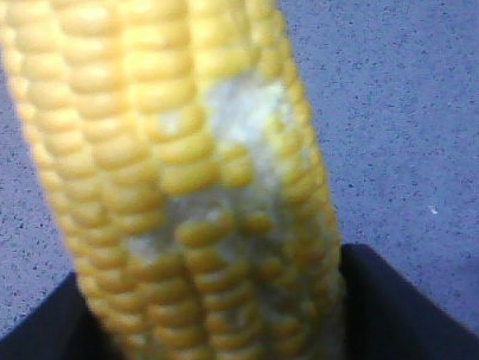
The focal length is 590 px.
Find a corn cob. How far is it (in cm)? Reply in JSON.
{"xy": [153, 82], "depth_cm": 8.0}
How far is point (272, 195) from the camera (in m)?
0.089
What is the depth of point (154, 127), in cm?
8.2
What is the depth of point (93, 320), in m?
0.096
